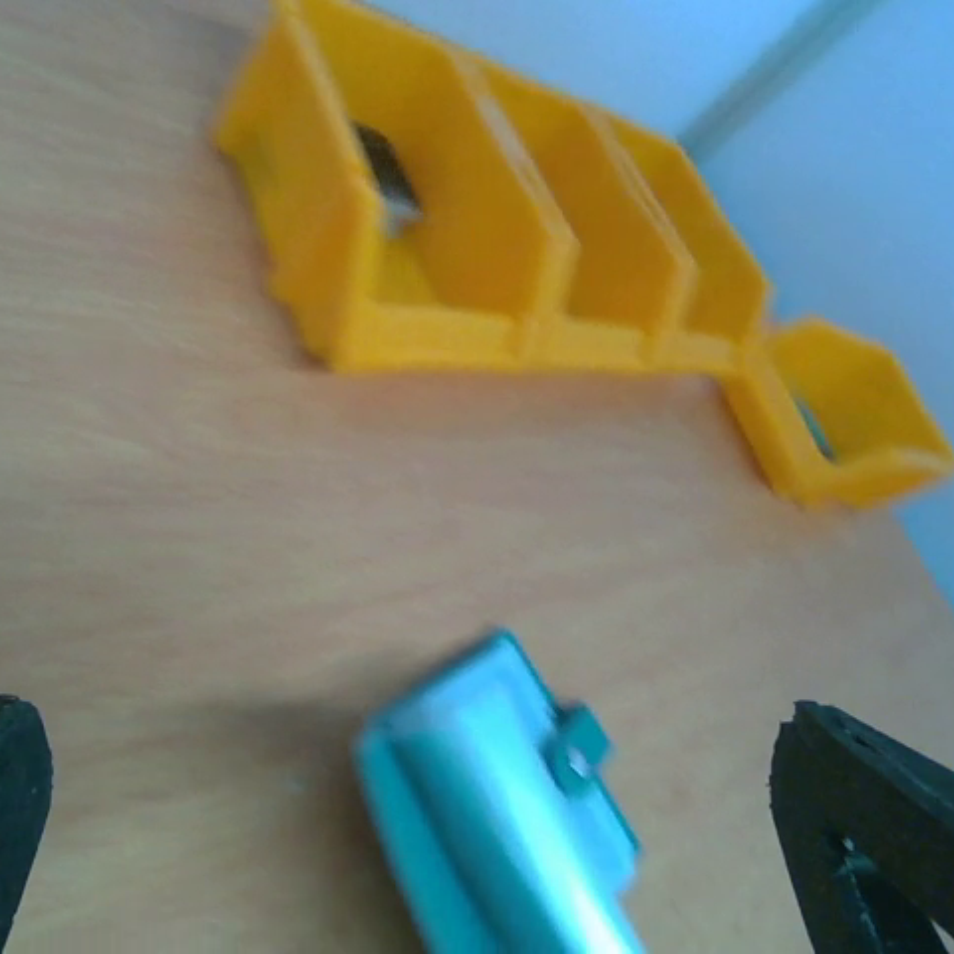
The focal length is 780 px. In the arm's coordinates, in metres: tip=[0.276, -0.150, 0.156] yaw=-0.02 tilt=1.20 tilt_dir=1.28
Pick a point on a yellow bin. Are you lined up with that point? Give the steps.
Yellow bin: at (454, 289)
Going straight down, the gripper lands at: (65, 904)
Error right in the image ≈ 0.112 m
Error up in the image ≈ 0.294 m
Image right, in the arm's axes = (cos(yaw), sin(yaw)) = (cos(-0.02), sin(-0.02)) = (1.000, -0.020)
Image up, in the arm's axes = (-sin(yaw), cos(yaw)) = (0.020, 1.000)
Move = error right × image right + error up × image up = 0.112 × (1.000, -0.020) + 0.294 × (0.020, 1.000) = (0.118, 0.292) m
Target = tip + move = (0.276, -0.150) + (0.118, 0.292) = (0.394, 0.142) m
Length of the move = √(0.118² + 0.292²) = 0.315 m
Lined up (within 0.02 m)? 0.315 ≥ 0.02, so no
